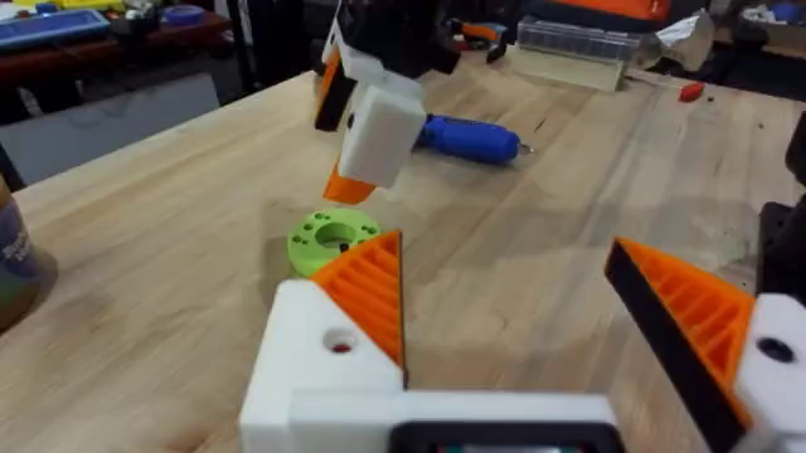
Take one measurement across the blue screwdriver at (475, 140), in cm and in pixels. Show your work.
Actual span ≈ 4.7 cm
Opposite edges: (472, 160), (478, 122)
Span in pixels = √((478 − 472)² + (160 − 122)²) = 38 px
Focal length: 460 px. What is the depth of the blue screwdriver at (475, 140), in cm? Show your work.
Distance from the camera = focal length × actual span / span in pixels = 460 × 4.7 / 38 = 56.9 cm
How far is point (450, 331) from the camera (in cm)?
36.5
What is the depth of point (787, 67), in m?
1.20
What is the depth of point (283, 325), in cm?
14.9
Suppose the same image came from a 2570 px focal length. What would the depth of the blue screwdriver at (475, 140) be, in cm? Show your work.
Distance from the camera = focal length × actual span / span in pixels = 2570 × 4.7 / 38 = 317.9 cm
